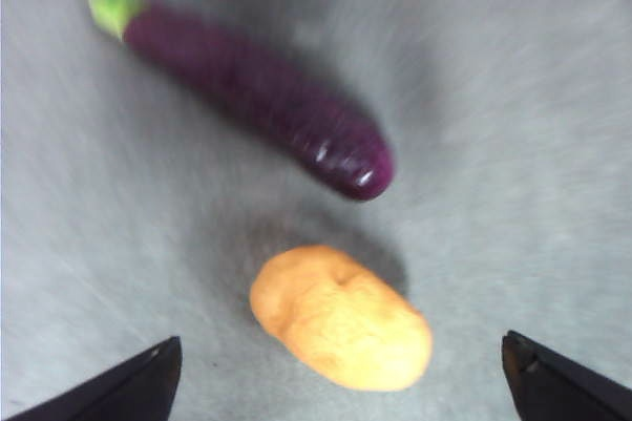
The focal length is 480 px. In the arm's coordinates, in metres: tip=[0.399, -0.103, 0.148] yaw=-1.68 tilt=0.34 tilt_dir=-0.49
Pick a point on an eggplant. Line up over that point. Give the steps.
Eggplant: pixel (264, 93)
Going straight down, the gripper lands at: (320, 305)
Offset right in the image ≈ -0.024 m
Offset up in the image ≈ 0.098 m
Image right, in the arm's axes = (cos(yaw), sin(yaw)) = (cos(-1.68), sin(-1.68)) = (-0.109, -0.994)
Image up, in the arm's axes = (-sin(yaw), cos(yaw)) = (0.994, -0.109)
Move = offset right · image right + offset up · image up = -0.024 · (-0.109, -0.994) + 0.098 · (0.994, -0.109) = (0.100, 0.013) m
Goal = tip + move = (0.399, -0.103) + (0.100, 0.013) = (0.499, -0.090) m
Distance to move = √(0.100² + 0.013²) = 0.101 m
Lined up already (within 0.02 m)? 0.101 ≥ 0.02, so no
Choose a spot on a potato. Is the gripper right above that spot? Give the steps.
Potato: pixel (342, 318)
Going straight down, the gripper lands at: (320, 305)
Offset right in the image ≈ 0.010 m
Offset up in the image ≈ -0.006 m
Image right, in the arm's axes = (cos(yaw), sin(yaw)) = (cos(-1.68), sin(-1.68)) = (-0.109, -0.994)
Image up, in the arm's axes = (-sin(yaw), cos(yaw)) = (0.994, -0.109)
Move = offset right · image right + offset up · image up = 0.010 · (-0.109, -0.994) + (-0.006) · (0.994, -0.109) = (-0.007, -0.009) m
Goal = tip + move = (0.399, -0.103) + (-0.007, -0.009) = (0.392, -0.112) m
Distance to move = √((-0.007)² + (-0.009)²) = 0.011 m
Lined up (within 0.02 m)? 0.011 < 0.02, so yes
